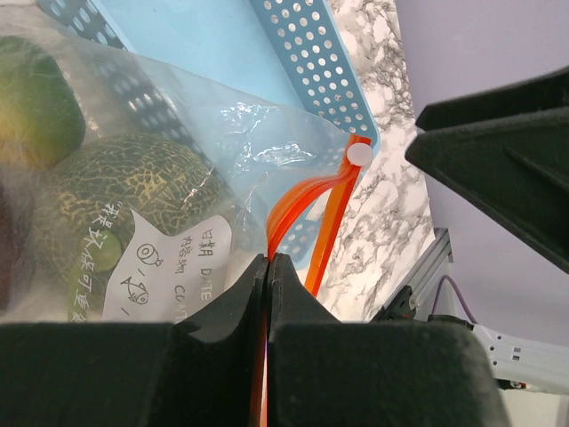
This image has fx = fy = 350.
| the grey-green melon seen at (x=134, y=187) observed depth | 14.1 centimeters |
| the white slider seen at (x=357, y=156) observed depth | 14.5 centimeters |
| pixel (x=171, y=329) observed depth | 3.4 centimeters |
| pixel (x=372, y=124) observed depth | 41.2 centimeters |
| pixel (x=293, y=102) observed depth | 42.8 centimeters |
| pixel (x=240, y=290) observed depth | 10.0 centimeters |
